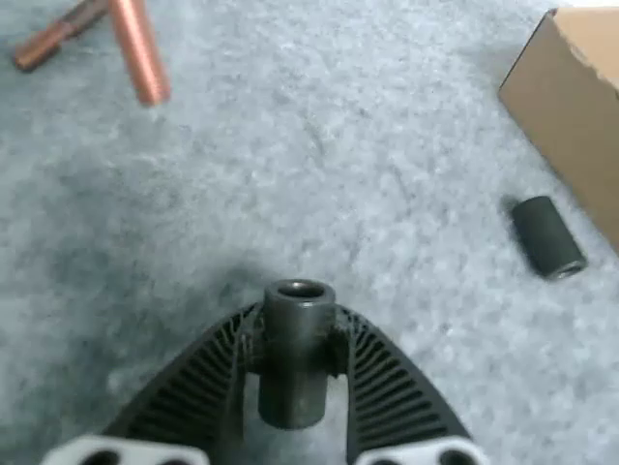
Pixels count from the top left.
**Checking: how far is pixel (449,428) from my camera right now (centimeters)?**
Around 8.0cm.

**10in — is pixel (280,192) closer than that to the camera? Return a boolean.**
True

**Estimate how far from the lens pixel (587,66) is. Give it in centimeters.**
Around 19.2cm.

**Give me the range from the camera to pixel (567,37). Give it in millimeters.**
Around 201mm.

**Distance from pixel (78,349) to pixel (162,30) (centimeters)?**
Around 16.4cm.

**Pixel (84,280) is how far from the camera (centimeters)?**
Around 14.2cm.

